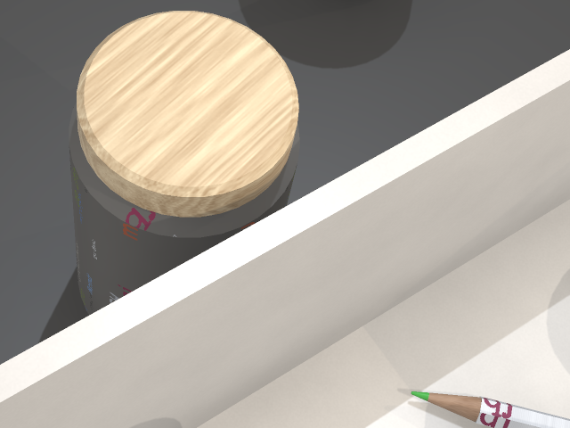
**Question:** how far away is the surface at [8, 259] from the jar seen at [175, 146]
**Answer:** 5.1 in.

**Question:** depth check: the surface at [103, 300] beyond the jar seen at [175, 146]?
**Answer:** Yes.

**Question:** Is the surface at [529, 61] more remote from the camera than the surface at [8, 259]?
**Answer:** Yes.

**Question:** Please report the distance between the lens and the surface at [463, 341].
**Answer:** 17.1 in.

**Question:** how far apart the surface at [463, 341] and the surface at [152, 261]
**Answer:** 5.3 in.

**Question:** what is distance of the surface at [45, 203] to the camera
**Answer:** 17.5 in.

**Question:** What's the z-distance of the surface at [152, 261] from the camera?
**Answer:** 13.8 in.

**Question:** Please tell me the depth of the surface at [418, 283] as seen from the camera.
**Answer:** 16.9 in.

